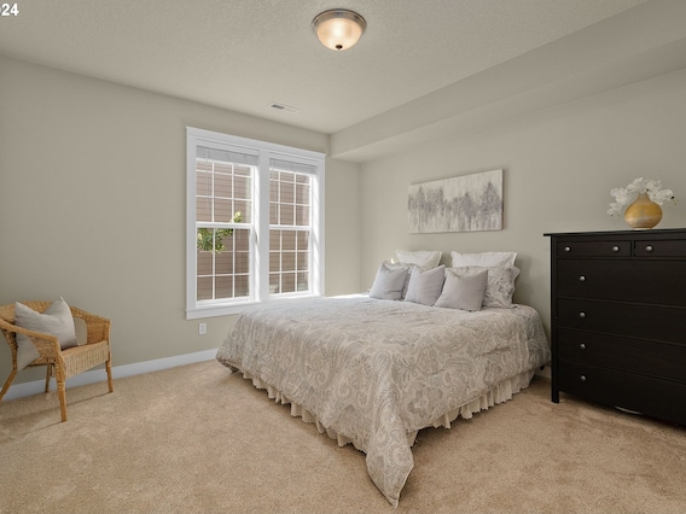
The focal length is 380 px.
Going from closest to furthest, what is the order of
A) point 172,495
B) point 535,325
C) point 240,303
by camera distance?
point 172,495 < point 535,325 < point 240,303

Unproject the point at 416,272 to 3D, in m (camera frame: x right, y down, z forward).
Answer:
(0.76, 0.16, 3.96)

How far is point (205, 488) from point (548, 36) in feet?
11.7

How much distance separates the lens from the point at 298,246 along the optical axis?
5000 millimetres

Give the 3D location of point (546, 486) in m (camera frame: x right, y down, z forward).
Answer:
(1.00, 1.14, 1.86)

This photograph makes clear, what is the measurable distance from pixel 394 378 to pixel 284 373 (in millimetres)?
985

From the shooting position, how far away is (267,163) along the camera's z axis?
453cm

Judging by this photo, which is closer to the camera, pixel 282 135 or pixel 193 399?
pixel 193 399

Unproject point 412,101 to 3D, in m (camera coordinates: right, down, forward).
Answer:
(0.72, -1.60, 3.92)

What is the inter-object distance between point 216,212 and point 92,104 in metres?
1.46

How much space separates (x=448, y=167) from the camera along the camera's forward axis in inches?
169

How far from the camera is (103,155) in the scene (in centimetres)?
348

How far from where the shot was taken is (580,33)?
8.66 feet

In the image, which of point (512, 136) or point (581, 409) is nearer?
point (581, 409)

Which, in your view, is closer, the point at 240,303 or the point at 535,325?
the point at 535,325

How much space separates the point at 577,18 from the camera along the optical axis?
8.21 feet

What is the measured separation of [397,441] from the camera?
1904 mm

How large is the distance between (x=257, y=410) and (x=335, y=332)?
869 millimetres

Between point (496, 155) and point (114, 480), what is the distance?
13.0 feet

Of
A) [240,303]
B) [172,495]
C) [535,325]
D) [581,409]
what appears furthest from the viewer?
[240,303]

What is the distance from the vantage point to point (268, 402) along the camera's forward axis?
2953 mm

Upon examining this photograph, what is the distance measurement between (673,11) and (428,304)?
2.62 m

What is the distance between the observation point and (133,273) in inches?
144
